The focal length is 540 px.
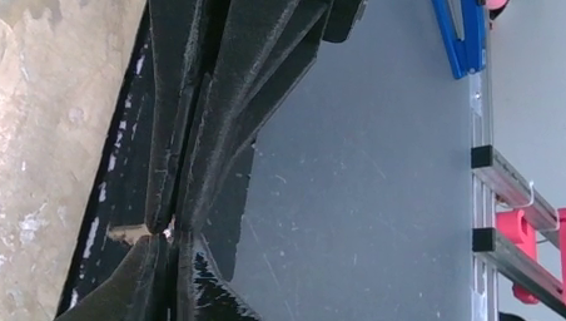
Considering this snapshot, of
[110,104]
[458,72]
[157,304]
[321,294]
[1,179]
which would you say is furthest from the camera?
[458,72]

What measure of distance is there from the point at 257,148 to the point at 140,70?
111 millimetres

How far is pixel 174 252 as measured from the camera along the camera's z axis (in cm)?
12.9

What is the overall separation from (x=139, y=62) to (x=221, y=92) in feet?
0.742

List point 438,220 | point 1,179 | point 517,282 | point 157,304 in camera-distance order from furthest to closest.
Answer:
point 517,282
point 438,220
point 1,179
point 157,304

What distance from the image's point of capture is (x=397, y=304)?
53.5cm

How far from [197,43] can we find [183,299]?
62mm

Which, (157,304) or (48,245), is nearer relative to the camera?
(157,304)

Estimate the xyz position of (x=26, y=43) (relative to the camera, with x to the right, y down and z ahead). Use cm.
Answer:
(-14.1, -6.5, 27.8)

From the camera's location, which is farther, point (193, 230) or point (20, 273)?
point (20, 273)

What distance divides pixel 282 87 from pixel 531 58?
9.720ft

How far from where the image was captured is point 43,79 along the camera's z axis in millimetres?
283

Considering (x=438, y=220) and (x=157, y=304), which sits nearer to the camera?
(x=157, y=304)

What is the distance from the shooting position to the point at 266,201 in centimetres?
40.4

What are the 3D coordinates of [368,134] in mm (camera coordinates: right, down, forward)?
(81, -25, 546)

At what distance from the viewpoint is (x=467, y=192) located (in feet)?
2.380

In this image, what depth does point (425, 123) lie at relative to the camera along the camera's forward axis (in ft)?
2.169

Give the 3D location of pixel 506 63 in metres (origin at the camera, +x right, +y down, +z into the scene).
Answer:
(1.104, -0.490, 2.889)

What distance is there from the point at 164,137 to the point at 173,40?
0.98 inches

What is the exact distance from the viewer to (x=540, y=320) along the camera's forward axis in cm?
106.4

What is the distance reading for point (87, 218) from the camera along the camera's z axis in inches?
11.49

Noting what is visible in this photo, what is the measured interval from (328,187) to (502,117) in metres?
2.499

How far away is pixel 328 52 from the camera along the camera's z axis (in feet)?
1.688
